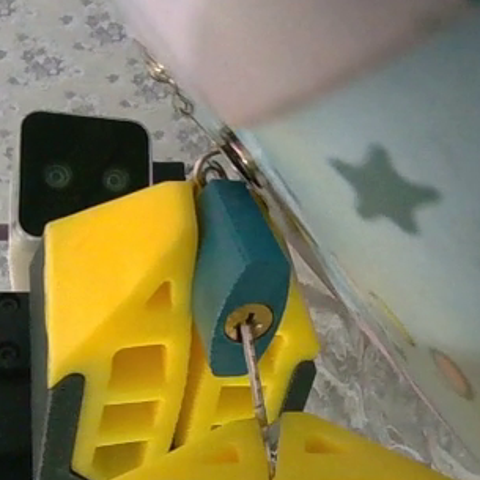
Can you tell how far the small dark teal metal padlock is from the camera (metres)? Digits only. 0.096
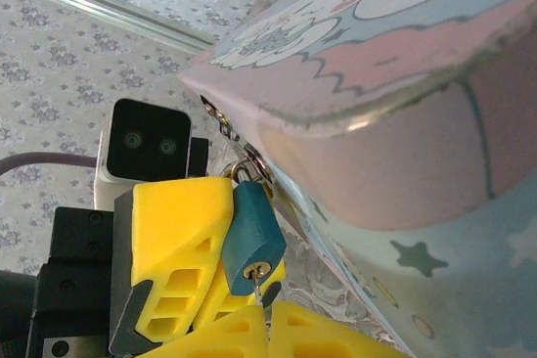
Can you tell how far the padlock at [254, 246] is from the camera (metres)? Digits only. 0.105
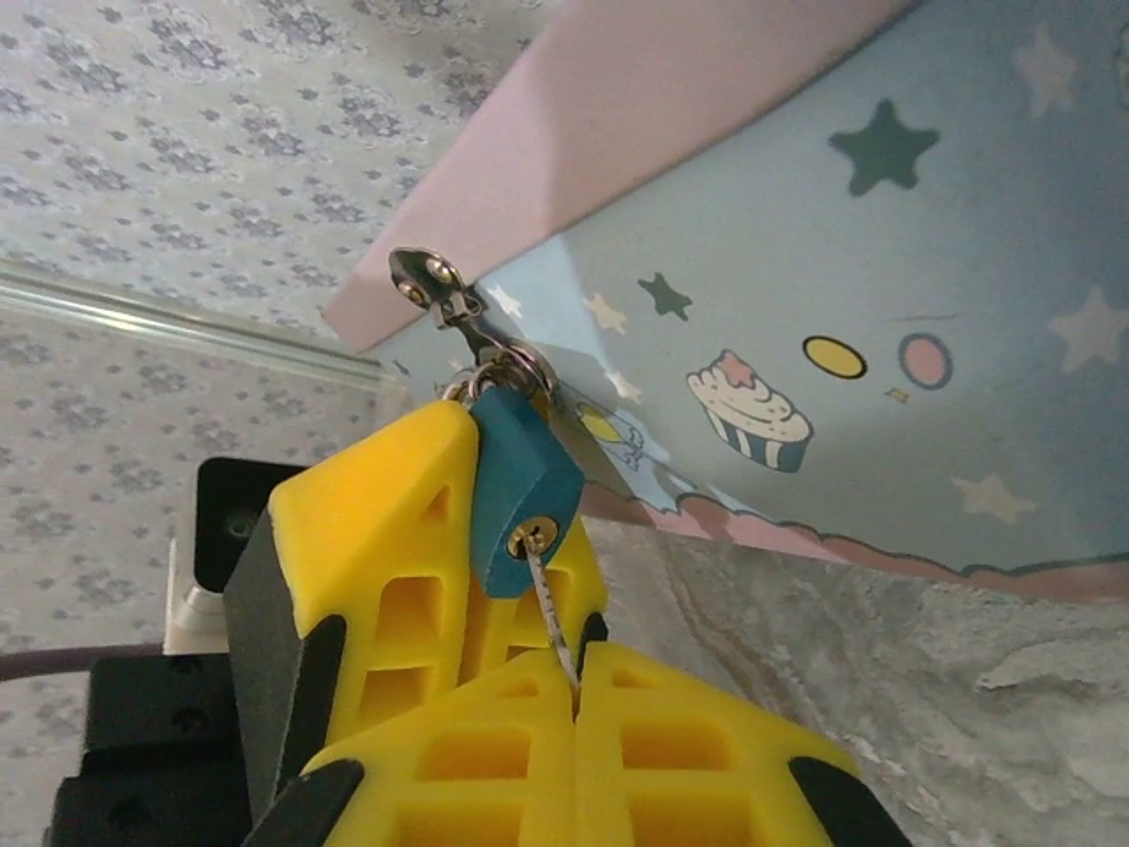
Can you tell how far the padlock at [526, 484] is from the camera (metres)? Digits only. 0.101
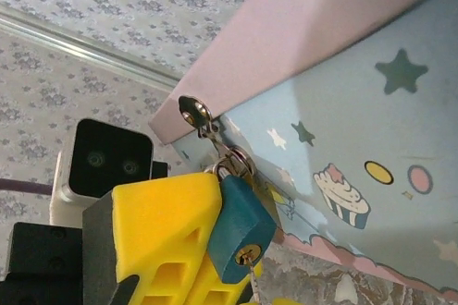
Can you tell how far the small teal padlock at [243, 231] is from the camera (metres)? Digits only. 0.106
